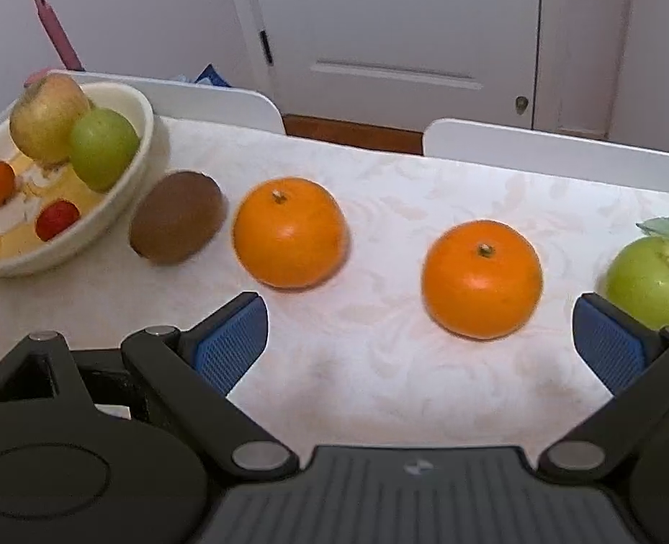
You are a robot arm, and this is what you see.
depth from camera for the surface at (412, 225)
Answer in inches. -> 12 inches
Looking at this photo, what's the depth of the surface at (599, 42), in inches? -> 41 inches
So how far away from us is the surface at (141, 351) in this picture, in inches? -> 4 inches
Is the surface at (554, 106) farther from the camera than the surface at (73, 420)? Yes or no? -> Yes
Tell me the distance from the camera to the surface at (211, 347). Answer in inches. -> 4 inches
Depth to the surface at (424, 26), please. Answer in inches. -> 47 inches
